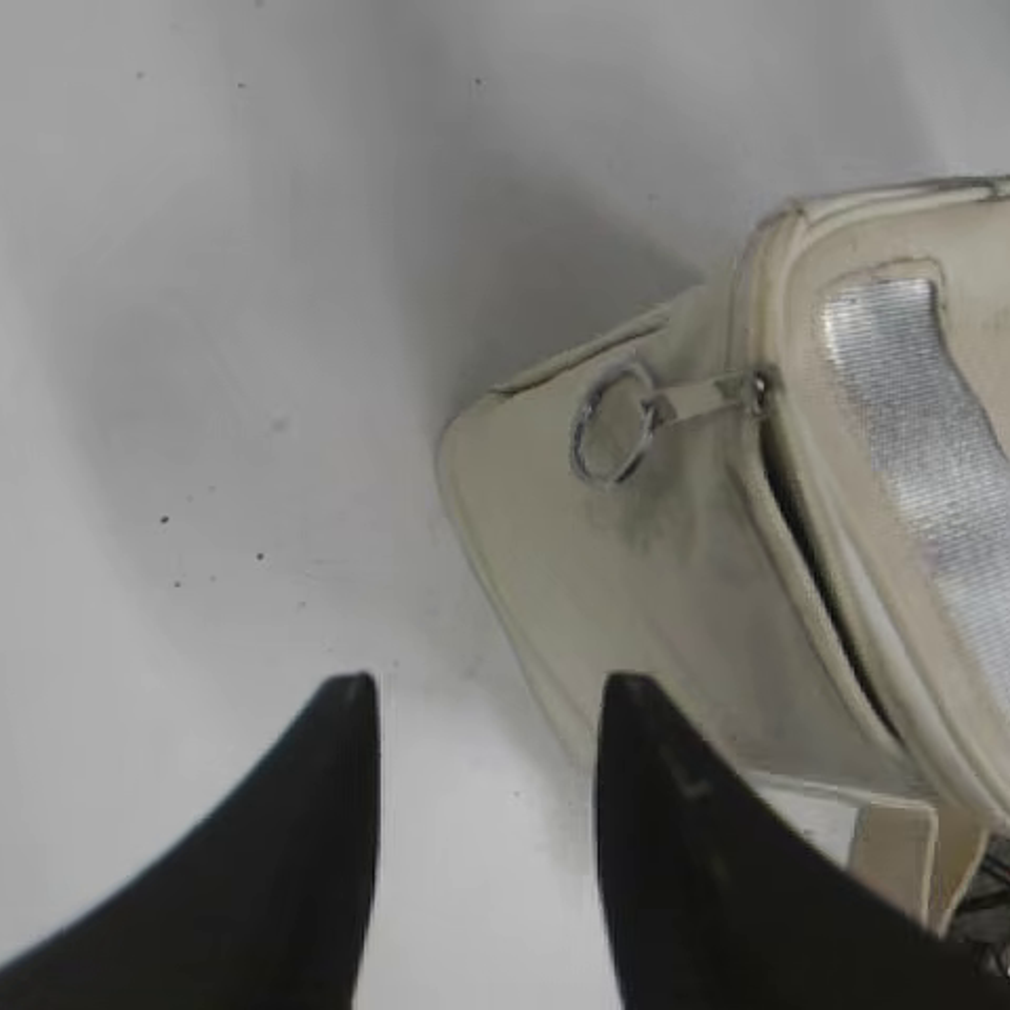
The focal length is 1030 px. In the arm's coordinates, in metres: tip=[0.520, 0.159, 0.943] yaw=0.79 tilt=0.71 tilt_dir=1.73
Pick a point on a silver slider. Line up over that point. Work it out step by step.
Silver slider: at (760, 388)
Spot straight below the gripper: (179, 701)
Error right in the picture: about 0.078 m
Error up in the picture: about 0.062 m
Picture right, in the arm's axes = (cos(yaw), sin(yaw)) = (cos(0.79), sin(0.79)) = (0.704, 0.710)
Picture up, in the arm's axes = (-sin(yaw), cos(yaw)) = (-0.710, 0.704)
Move = error right * picture right + error up * picture up = 0.078 * (0.704, 0.710) + 0.062 * (-0.710, 0.704) = (0.011, 0.099) m
New position = tip + move = (0.520, 0.159) + (0.011, 0.099) = (0.531, 0.258) m
Length of the move = sqrt(0.011^2 + 0.099^2) = 0.100 m
Lined up before moving (within 0.02 m)? 0.100 >= 0.02, so no
